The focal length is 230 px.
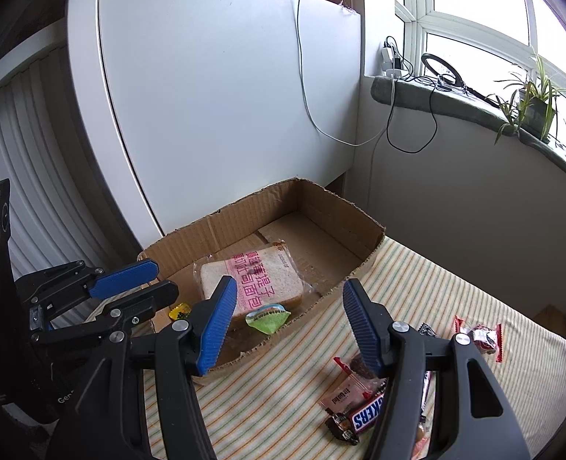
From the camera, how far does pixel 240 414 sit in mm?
159

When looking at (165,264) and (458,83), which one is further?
(458,83)

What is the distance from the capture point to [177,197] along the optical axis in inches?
12.28

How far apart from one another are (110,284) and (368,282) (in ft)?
0.89

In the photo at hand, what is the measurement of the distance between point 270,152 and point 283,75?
154mm

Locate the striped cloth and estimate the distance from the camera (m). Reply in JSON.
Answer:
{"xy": [287, 396], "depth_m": 0.173}

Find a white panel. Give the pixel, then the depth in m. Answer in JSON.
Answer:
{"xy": [232, 102], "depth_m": 0.303}

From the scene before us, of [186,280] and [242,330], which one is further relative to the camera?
[186,280]

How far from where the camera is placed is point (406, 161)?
56.2cm

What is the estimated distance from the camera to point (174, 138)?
264 mm

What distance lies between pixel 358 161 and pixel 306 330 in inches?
23.87

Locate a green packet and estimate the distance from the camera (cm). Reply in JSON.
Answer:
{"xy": [267, 319], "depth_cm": 17.6}

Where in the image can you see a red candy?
(482, 338)

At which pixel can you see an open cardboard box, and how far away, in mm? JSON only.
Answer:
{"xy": [250, 202], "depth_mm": 309}

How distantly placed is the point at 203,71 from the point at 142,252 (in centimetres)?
25.0

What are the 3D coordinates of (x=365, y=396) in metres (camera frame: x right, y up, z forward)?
(0.073, -0.151, 0.154)

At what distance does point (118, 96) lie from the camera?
0.17 meters

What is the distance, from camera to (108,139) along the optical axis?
0.19 metres

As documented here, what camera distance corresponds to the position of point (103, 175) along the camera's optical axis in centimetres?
20.2

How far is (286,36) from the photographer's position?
29.4 cm

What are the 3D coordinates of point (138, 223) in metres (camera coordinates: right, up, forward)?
(-0.201, 0.007, 0.269)

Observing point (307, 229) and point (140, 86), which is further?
point (307, 229)

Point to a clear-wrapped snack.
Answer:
[346, 396]
